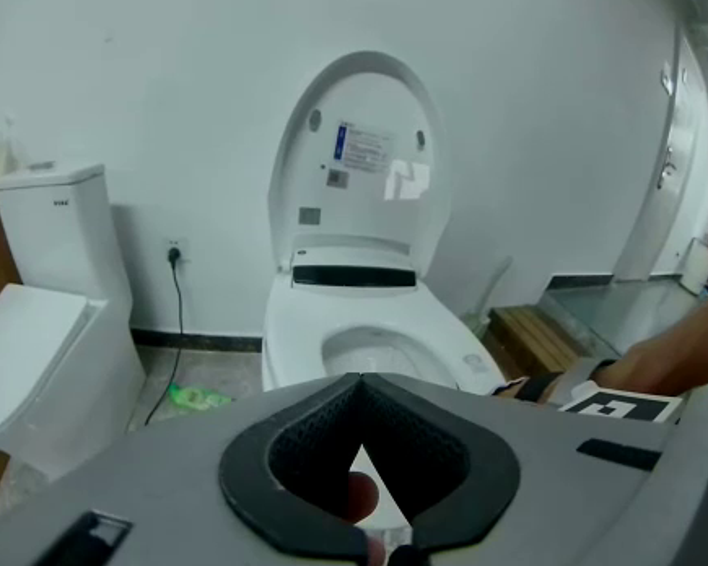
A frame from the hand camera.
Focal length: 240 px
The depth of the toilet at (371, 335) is 58 cm.
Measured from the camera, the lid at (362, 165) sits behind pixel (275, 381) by 14 cm.
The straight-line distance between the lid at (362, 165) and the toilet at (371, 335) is 41 cm.
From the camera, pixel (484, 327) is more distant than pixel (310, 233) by 49 cm.
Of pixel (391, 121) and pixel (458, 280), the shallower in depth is pixel (391, 121).
